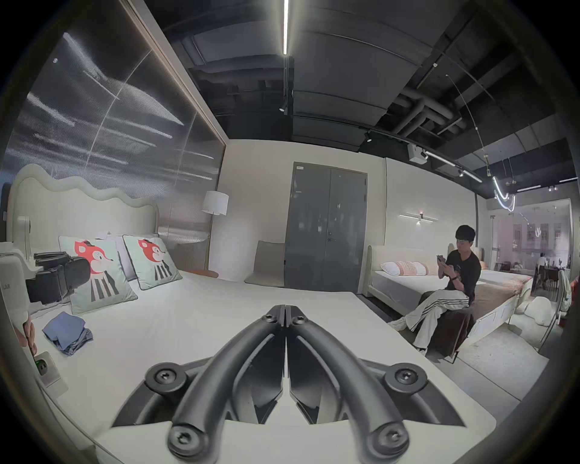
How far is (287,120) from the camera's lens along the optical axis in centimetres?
304.9

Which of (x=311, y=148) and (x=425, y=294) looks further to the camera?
(x=311, y=148)

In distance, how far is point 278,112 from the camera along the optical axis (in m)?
3.051

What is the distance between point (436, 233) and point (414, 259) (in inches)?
44.89

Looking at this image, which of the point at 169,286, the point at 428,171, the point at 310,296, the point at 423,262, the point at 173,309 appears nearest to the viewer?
the point at 173,309

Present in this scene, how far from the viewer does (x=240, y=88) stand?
2559 millimetres

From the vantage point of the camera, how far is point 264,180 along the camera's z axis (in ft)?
9.868

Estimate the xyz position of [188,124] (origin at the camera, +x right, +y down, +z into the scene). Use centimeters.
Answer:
(-135.1, -146.0, 173.6)

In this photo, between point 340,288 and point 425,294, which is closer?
point 425,294

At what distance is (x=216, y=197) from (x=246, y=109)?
2380mm

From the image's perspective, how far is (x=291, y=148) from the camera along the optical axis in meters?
3.037

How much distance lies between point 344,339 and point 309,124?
2922 millimetres

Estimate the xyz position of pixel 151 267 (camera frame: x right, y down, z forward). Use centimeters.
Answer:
(-94.0, 23.5, 90.7)

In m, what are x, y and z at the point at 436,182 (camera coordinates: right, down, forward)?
(3.560, -1.220, 3.066)

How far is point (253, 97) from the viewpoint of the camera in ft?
9.341

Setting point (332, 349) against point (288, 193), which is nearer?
point (332, 349)

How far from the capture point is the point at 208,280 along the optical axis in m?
1.301

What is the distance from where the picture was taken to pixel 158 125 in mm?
1206

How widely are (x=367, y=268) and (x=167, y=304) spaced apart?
3.059 m

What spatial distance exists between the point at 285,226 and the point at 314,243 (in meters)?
0.605

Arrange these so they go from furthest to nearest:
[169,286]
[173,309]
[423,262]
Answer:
1. [423,262]
2. [169,286]
3. [173,309]

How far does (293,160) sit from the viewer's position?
9.947 ft

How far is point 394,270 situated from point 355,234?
0.985 meters
